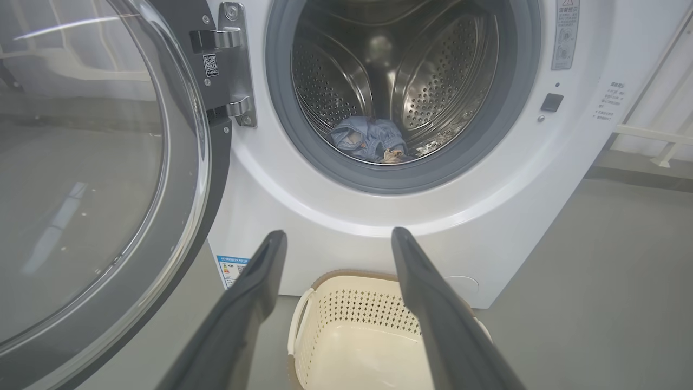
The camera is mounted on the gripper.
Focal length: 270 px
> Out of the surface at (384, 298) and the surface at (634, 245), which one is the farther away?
The surface at (634, 245), I'd say.
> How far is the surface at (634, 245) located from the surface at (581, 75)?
roughly 838 mm
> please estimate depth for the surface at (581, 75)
The camera is 305 mm from the surface at (581, 75).
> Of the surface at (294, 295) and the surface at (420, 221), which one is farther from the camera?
The surface at (294, 295) is deeper.
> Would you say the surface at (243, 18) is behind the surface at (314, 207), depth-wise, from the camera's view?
no
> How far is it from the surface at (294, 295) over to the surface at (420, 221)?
313 mm
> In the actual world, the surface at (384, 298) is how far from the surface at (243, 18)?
About 490 mm.
